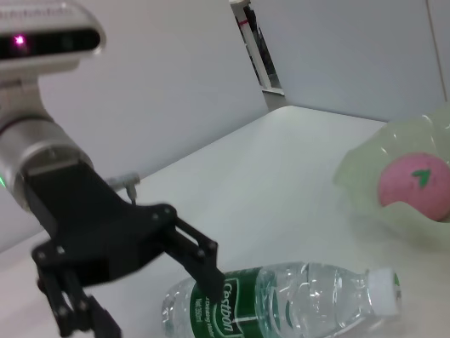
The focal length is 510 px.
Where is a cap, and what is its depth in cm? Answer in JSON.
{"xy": [384, 289], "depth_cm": 35.4}
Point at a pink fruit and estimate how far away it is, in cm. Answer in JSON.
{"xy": [418, 179], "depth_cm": 44.3}
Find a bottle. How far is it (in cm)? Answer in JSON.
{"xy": [278, 306], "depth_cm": 36.7}
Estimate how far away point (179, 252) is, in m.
0.34
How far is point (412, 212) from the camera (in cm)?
39.9
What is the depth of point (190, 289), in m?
0.40
